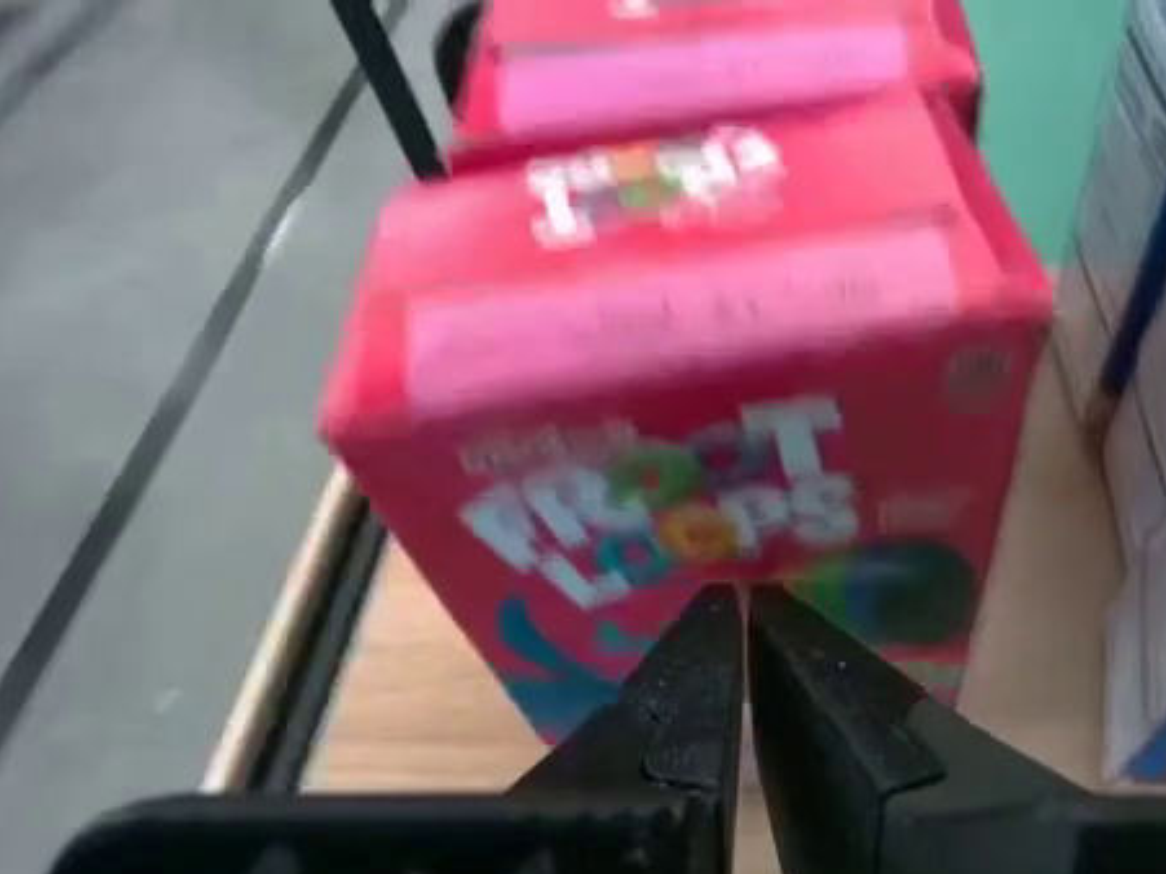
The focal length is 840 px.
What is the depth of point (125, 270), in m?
1.902
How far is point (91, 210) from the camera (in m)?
2.073
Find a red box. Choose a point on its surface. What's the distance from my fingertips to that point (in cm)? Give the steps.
Where the fingertips would meet: at (744, 620), depth ≈ 11.0 cm
Red box: at (593, 68), depth ≈ 11.0 cm
Forward = object depth − fingertip depth = 11.0 − 11.0 = 0.0 cm
Right of the fingertips ≈ -2.0 cm
Down from the fingertips ≈ -7.2 cm
Distance = √(forward² + right² + down²) = √(0.0² + (-2.0)² + (-7.2)²) = 7.5 cm
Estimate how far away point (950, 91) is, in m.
0.101
